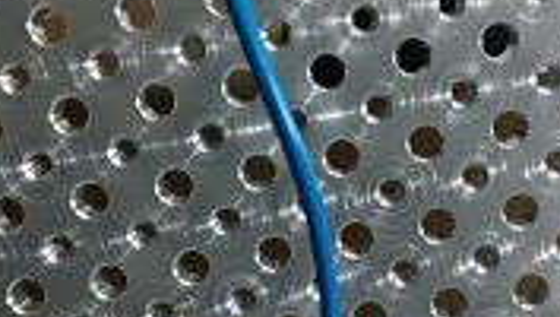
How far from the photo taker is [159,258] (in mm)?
229

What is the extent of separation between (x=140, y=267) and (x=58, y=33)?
0.057 m

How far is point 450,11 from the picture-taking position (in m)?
0.223

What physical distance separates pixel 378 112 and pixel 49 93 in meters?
0.076

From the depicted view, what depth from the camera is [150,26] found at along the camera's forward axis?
0.222 metres

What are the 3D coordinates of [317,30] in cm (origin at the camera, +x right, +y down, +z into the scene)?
(0.9, -2.9, 22.1)

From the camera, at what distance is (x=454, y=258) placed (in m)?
0.226

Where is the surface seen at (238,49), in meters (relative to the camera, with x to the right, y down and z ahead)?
(-0.009, -0.025, 0.222)

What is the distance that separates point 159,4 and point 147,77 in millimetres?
16

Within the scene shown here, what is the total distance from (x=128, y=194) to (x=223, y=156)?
24 mm

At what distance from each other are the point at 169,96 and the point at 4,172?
42 millimetres

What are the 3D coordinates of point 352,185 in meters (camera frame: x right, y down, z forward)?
(0.017, 0.006, 0.225)

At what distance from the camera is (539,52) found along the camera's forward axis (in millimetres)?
219

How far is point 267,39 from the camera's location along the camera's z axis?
22.3 cm

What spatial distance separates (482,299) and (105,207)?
9.3cm

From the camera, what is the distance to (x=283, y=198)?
0.226 metres

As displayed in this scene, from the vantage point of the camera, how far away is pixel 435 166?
22.4 cm

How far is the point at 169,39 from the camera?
222 mm
